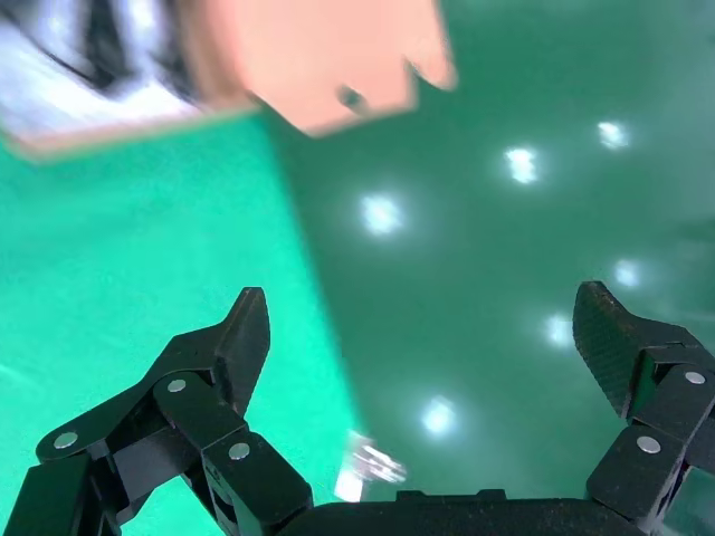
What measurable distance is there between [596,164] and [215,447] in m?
0.835

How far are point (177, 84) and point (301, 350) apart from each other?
275 mm

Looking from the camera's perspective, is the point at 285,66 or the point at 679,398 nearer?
the point at 679,398

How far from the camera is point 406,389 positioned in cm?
57.8

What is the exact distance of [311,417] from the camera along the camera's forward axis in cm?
51.1

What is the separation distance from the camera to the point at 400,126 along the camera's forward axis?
565 millimetres

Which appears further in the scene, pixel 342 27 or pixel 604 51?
pixel 604 51

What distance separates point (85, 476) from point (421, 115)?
56.0 cm

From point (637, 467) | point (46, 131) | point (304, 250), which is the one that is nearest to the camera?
point (637, 467)

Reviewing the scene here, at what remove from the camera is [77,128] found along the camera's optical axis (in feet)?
1.322

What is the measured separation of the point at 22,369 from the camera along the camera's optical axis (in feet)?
1.250

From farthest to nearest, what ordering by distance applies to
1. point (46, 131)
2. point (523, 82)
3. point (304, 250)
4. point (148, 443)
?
point (523, 82), point (304, 250), point (46, 131), point (148, 443)

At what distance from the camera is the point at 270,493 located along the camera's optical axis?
7.5cm

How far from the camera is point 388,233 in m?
0.564

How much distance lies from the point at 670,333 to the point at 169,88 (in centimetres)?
44.2

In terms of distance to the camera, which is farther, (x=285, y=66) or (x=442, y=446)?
(x=442, y=446)

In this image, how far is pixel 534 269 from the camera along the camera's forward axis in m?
0.695

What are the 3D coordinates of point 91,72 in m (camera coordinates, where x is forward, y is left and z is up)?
(0.408, 0.215, 0.159)

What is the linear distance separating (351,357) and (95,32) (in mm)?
379

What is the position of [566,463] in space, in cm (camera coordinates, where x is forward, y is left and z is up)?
(75.1, -33.5, -31.4)

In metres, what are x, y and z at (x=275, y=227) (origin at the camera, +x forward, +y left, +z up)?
(0.494, 0.081, 0.040)

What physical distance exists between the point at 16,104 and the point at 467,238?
47.4 centimetres

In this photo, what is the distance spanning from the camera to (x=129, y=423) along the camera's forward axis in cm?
9.8
